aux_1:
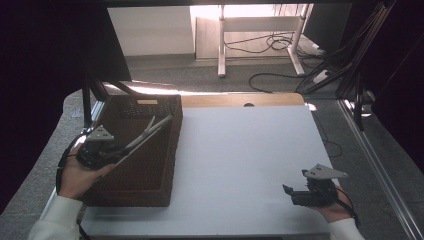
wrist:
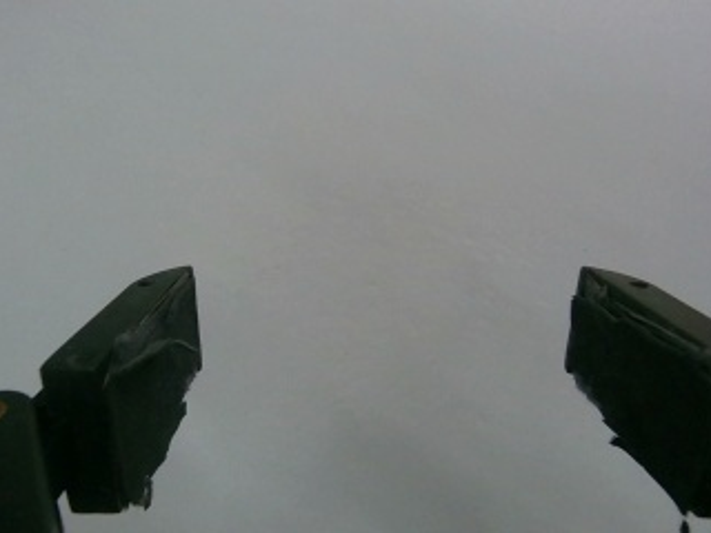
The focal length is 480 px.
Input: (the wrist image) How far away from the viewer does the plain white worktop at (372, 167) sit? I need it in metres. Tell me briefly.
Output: Somewhere near 0.211 m.
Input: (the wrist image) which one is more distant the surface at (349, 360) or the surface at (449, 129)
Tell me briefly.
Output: The surface at (449, 129) is further.
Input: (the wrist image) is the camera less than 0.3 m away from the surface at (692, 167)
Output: yes
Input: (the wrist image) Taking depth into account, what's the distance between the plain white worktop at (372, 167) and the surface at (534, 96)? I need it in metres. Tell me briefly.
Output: They're about 0.098 m apart.
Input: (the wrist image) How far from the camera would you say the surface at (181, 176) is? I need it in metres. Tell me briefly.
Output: 0.201 m.
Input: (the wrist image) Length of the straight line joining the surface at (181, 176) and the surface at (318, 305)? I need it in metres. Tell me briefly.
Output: It comes to 0.084 m.
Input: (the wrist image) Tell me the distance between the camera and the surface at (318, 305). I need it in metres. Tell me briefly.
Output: Depth: 0.175 m.
